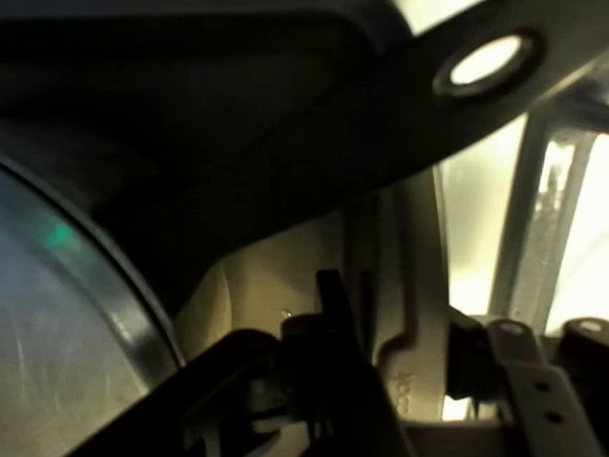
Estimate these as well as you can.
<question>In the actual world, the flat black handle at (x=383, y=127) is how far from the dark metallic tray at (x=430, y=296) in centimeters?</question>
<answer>4.9 centimetres</answer>
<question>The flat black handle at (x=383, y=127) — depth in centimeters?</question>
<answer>10.0 centimetres</answer>
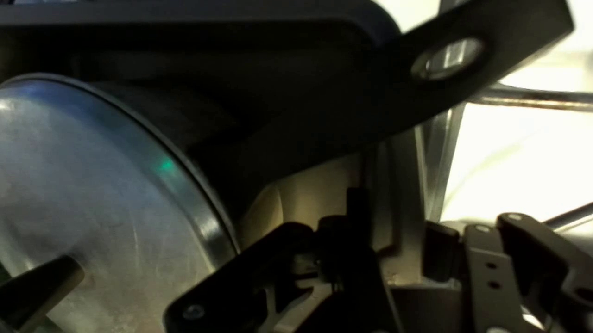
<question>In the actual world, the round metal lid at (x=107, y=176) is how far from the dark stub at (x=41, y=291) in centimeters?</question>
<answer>5.8 centimetres</answer>
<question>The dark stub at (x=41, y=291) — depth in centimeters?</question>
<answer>13.0 centimetres</answer>
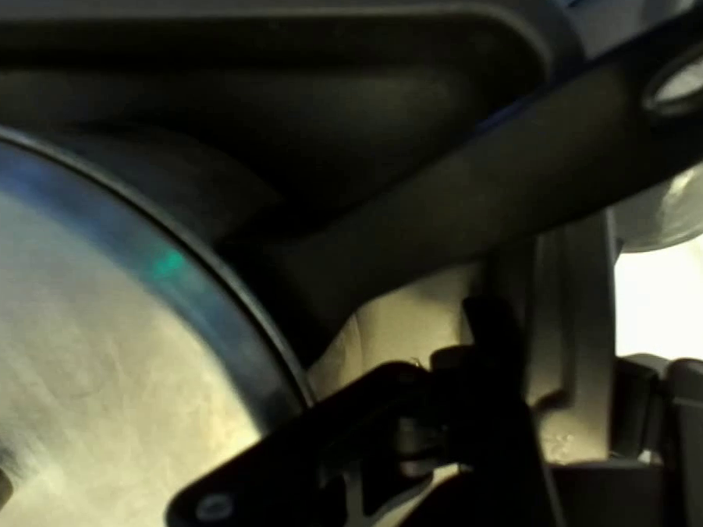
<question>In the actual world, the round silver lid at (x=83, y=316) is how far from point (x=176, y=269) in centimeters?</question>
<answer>2.2 centimetres</answer>
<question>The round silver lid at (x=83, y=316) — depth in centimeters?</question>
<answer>11.5 centimetres</answer>
